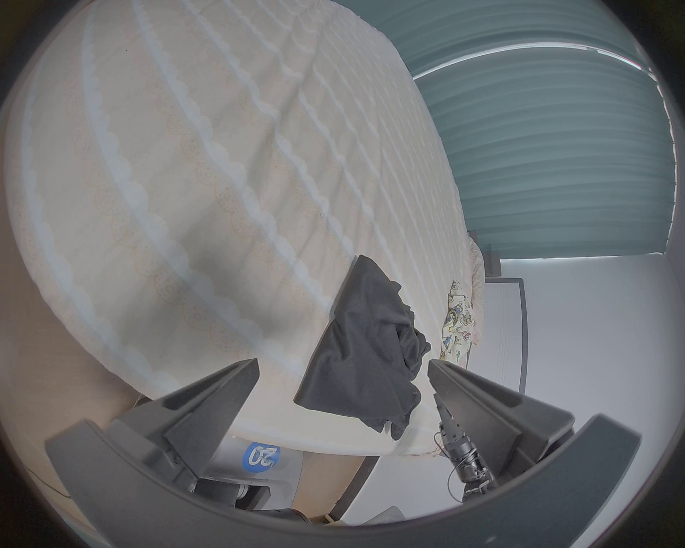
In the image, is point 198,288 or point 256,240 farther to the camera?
point 256,240

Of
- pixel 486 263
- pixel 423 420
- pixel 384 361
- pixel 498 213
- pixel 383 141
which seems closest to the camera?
pixel 384 361

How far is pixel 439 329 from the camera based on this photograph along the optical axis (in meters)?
0.568

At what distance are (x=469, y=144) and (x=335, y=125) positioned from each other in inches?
58.28

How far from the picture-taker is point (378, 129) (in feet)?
1.042

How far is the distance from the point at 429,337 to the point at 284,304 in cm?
46.3

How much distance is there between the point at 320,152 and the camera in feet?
0.669

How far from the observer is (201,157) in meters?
0.110

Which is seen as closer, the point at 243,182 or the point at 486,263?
the point at 243,182

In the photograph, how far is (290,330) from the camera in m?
0.170

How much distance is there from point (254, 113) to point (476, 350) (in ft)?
5.484

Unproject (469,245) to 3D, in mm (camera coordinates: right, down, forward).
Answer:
(953, -218, 1213)

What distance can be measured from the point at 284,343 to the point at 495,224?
2000mm

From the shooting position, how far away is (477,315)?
1011 mm

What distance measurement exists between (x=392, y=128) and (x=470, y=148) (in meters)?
1.245

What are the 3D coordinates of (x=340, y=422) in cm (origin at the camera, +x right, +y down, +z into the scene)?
(-0.3, 20.7, 21.5)

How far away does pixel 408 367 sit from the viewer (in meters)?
0.302

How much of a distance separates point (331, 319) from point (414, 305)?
0.843 ft

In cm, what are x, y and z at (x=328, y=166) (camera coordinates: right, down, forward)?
(-1.7, -13.6, 21.4)

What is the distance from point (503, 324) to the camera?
3.750ft

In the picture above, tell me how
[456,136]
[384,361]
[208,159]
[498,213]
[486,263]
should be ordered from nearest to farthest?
[208,159] < [384,361] < [456,136] < [498,213] < [486,263]

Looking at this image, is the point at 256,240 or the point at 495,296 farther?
the point at 495,296

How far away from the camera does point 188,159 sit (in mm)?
103
